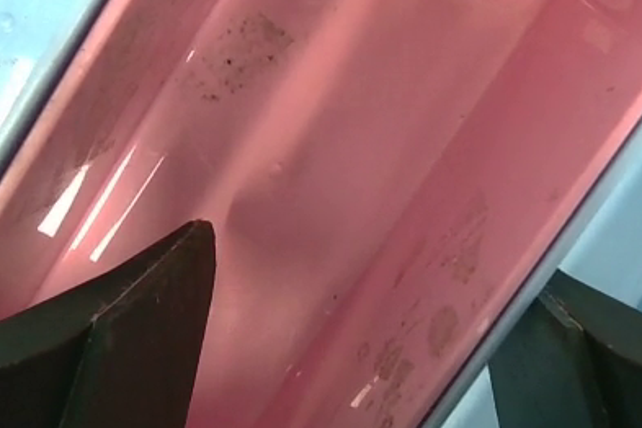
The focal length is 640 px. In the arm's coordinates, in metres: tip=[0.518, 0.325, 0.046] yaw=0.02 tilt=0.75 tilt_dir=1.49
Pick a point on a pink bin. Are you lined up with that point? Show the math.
Pink bin: at (365, 12)
Going straight down, the gripper lands at: (334, 218)
Error right in the image ≈ 0.007 m
Error up in the image ≈ 0.053 m
Image right, in the arm's axes = (cos(yaw), sin(yaw)) = (cos(0.02), sin(0.02)) = (1.000, 0.020)
Image up, in the arm's axes = (-sin(yaw), cos(yaw)) = (-0.020, 1.000)
Move = error right * image right + error up * image up = 0.007 * (1.000, 0.020) + 0.053 * (-0.020, 1.000) = (0.006, 0.053) m
Goal = tip + move = (0.518, 0.325) + (0.006, 0.053) = (0.524, 0.378) m
Distance to move = sqrt(0.006^2 + 0.053^2) = 0.053 m
Lined up (within 0.02 m)? 0.053 >= 0.02, so no
